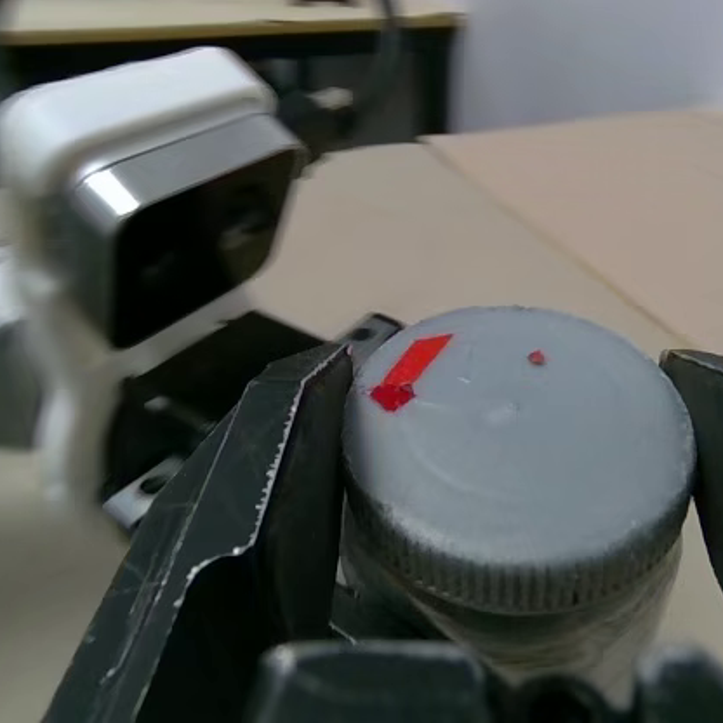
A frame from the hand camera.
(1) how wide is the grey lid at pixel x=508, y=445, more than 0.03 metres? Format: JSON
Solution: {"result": true}
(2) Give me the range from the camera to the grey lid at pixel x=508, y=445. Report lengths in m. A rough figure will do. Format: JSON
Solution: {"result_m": 0.09}
